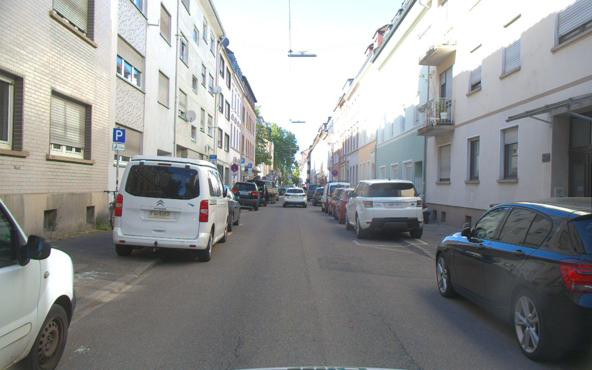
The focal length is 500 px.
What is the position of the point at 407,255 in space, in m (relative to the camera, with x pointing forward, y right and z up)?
(11.38, 2.43, -1.61)

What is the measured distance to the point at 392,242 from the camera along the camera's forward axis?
14.1 meters

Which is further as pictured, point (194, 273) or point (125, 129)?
point (125, 129)

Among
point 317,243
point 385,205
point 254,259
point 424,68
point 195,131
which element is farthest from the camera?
point 195,131

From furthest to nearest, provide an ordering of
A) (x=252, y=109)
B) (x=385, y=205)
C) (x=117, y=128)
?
1. (x=252, y=109)
2. (x=117, y=128)
3. (x=385, y=205)

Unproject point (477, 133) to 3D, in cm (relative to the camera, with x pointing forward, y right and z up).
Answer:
(1667, 592, 155)

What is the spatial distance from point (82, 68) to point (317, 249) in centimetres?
763

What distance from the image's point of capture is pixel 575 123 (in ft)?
38.9

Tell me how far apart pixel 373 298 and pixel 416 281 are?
182 centimetres

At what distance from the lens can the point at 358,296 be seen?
697 cm

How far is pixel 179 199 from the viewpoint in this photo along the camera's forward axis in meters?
9.48

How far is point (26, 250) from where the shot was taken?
3387 millimetres

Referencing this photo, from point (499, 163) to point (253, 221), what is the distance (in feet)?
34.9

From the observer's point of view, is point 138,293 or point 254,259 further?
point 254,259

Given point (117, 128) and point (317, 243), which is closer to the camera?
point (317, 243)

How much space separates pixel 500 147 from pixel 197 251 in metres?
9.64

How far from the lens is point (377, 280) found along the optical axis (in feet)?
27.1

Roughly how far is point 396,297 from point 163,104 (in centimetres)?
1786

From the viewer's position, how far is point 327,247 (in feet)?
40.4

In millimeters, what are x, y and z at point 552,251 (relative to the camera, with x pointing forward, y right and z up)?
(4521, 2290, -601)

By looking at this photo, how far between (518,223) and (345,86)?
54.8 meters

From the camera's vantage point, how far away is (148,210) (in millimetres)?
9454

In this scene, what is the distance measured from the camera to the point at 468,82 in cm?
1758
